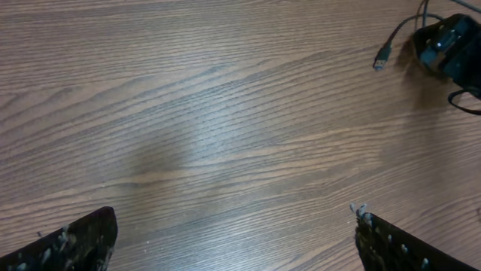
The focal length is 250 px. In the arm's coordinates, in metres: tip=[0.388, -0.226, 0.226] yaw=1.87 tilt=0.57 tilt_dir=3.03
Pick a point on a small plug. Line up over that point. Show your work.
Small plug: at (381, 59)
Where the gripper would land: (196, 172)
Error right in the image ≈ 0.288 m
Error up in the image ≈ 0.177 m
Image right, in the arm's axes = (cos(yaw), sin(yaw)) = (cos(1.87), sin(1.87)) = (-0.295, 0.956)
Image up, in the arm's axes = (-sin(yaw), cos(yaw)) = (-0.956, -0.295)
Move = error right · image right + error up · image up = 0.288 · (-0.295, 0.956) + 0.177 · (-0.956, -0.295) = (-0.254, 0.223) m
New position = tip + move = (0.388, -0.226) + (-0.254, 0.223) = (0.134, -0.003) m
Distance to move = √((-0.254)² + 0.223²) = 0.338 m
Lined up before moving (within 0.02 m)? 0.338 ≥ 0.02, so no
